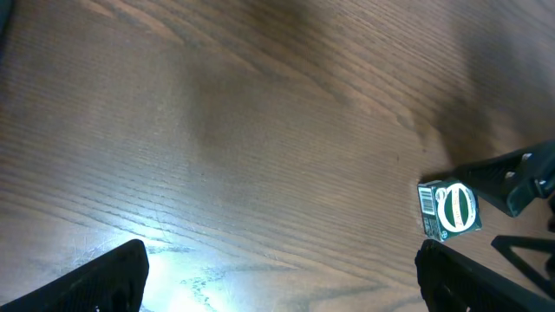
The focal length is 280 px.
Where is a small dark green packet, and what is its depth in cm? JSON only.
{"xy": [447, 198], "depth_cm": 31.4}
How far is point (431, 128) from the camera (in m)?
0.338
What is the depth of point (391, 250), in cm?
32.5
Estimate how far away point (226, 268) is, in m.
0.270
